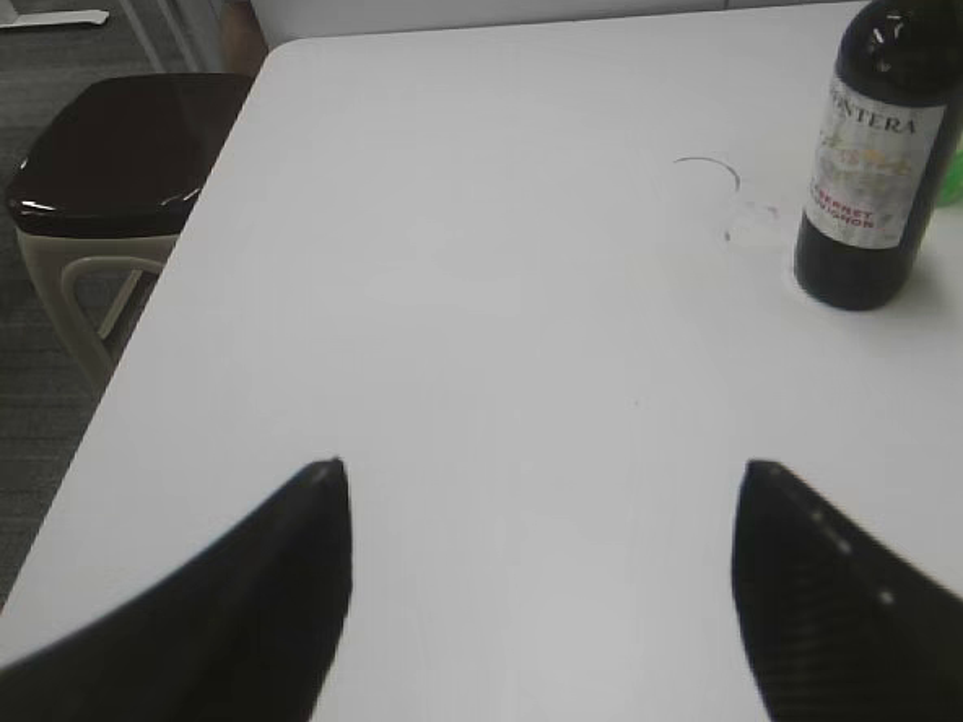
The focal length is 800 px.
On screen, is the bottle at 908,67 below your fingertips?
No.

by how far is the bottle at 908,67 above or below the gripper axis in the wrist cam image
Up: 5.0 centimetres.

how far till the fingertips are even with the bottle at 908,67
Around 24.2 centimetres.

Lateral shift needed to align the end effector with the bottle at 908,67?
Right: 15.3 centimetres.

